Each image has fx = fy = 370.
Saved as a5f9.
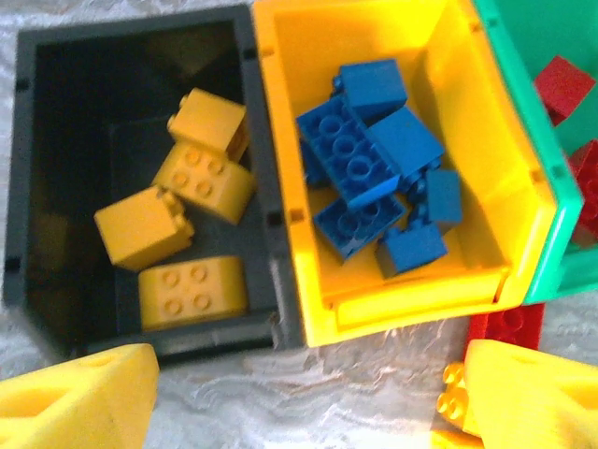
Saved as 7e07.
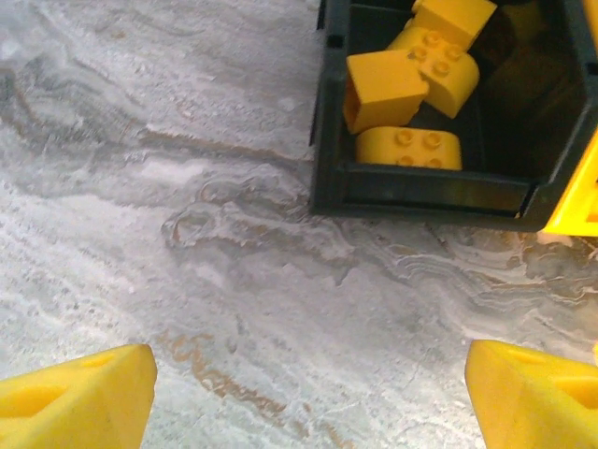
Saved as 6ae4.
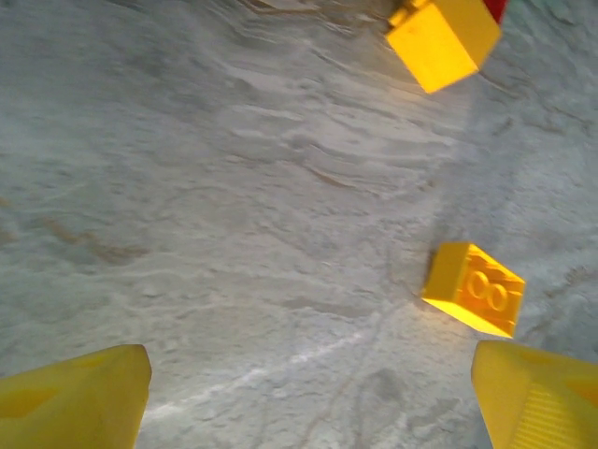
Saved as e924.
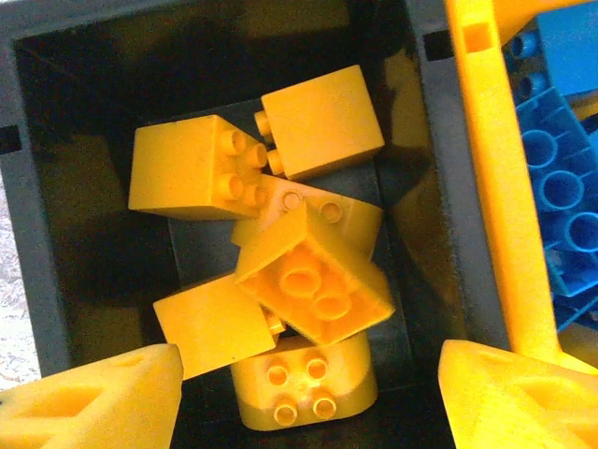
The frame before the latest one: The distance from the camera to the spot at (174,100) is 137 mm.
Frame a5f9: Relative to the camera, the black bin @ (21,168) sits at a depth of 165 mm.
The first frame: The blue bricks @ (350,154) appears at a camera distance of 206 mm.
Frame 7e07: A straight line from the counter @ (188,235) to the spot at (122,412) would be 128 mm long.
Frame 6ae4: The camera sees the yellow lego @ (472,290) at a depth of 176 mm.
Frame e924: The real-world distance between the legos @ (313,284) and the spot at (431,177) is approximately 52 mm.
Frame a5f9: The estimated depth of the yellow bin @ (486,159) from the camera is 195 mm.
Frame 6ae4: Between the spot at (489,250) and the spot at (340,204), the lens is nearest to the spot at (340,204).
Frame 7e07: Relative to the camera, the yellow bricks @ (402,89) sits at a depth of 199 mm.
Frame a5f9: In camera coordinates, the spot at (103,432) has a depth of 71 mm.
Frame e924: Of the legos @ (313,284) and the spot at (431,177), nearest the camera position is the spot at (431,177).
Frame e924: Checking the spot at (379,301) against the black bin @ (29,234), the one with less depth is the black bin @ (29,234).
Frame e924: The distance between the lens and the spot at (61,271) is 102 mm.
